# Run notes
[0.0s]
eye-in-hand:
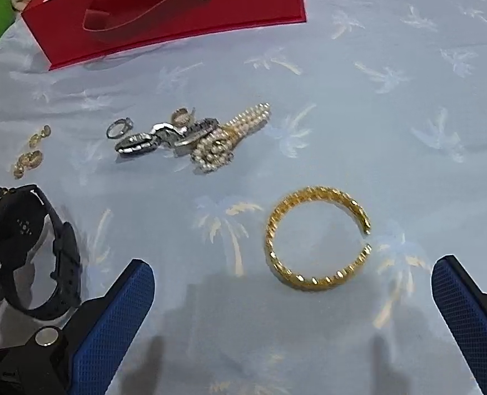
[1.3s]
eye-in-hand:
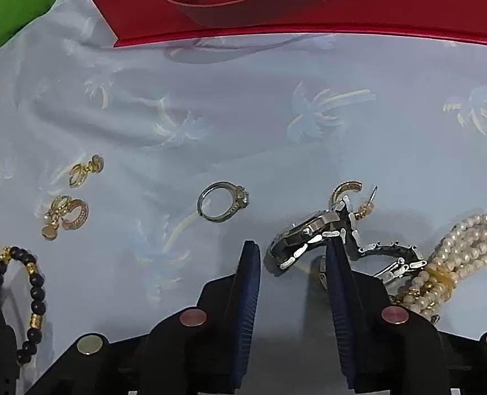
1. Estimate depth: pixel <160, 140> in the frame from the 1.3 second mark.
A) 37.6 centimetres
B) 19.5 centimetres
B
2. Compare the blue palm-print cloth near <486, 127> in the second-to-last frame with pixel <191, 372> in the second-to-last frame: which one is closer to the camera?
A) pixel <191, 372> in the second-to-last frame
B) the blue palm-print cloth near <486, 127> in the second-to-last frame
A
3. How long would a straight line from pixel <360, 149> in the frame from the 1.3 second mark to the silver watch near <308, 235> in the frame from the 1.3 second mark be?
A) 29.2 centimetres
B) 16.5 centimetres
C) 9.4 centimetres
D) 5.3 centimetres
D
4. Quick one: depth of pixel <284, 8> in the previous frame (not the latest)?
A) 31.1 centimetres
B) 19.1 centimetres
A
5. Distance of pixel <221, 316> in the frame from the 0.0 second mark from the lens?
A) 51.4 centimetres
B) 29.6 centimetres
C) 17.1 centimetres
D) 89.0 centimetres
C
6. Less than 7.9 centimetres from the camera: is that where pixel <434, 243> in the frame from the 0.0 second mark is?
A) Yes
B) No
B
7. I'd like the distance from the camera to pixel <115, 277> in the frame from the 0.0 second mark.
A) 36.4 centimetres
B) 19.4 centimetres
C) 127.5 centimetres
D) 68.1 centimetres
B
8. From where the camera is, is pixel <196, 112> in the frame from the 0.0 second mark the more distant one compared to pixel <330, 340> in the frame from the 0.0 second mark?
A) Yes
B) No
A
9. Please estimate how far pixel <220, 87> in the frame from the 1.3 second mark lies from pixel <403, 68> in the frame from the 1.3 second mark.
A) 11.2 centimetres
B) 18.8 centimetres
A
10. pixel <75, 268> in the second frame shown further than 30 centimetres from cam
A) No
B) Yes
A
